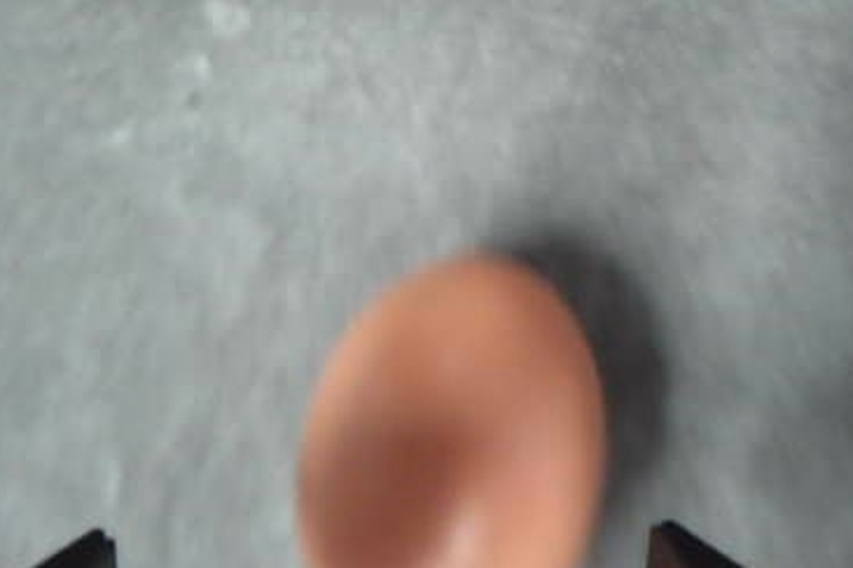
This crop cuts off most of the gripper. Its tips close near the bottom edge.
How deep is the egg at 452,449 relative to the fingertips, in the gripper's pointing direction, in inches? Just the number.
0.7
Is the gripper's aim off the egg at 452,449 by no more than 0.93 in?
Yep
